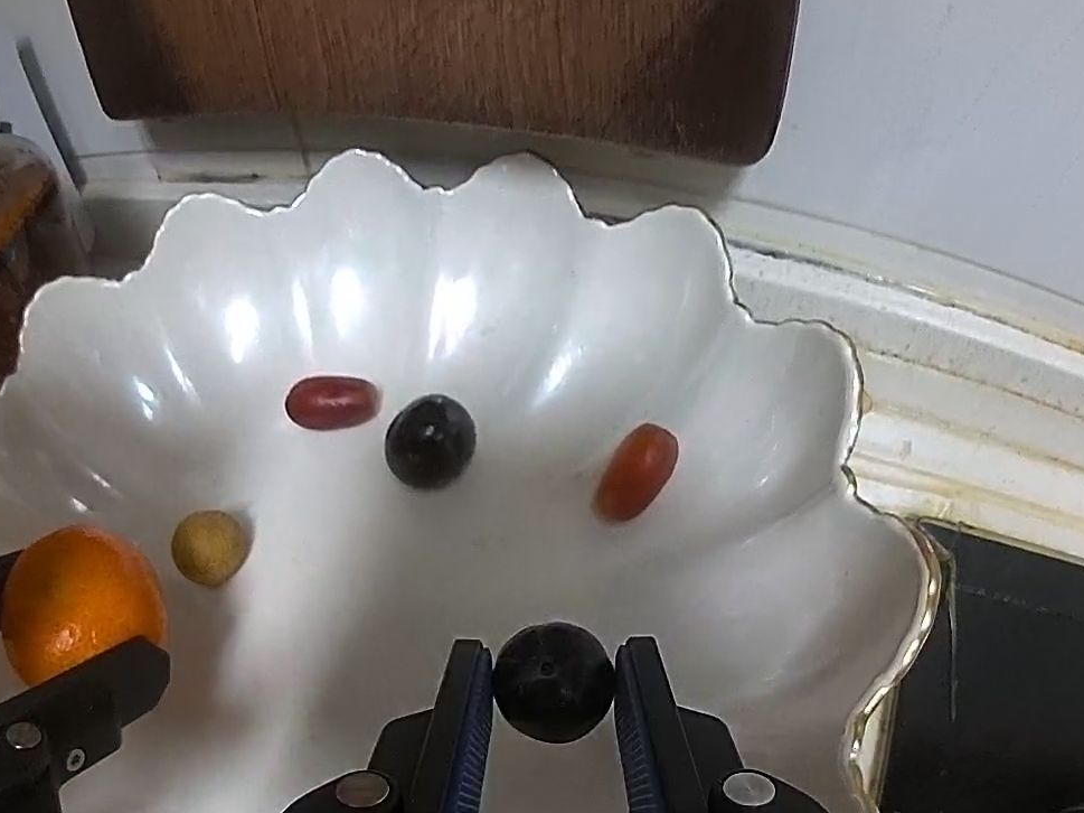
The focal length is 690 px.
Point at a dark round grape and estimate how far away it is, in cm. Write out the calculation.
Location: (552, 680)
Edge pixels: (554, 622), (554, 744)
Size in pixels = 744 - 622 = 122 px
Real size ~ 2.2 cm
Distance = focal length * real size / size in pixels = 690 * 2.2 / 122 = 12.4 cm
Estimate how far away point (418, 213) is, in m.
0.225
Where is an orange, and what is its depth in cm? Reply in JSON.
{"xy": [82, 605], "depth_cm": 12.4}
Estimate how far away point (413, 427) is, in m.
0.200
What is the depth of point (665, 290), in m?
0.200
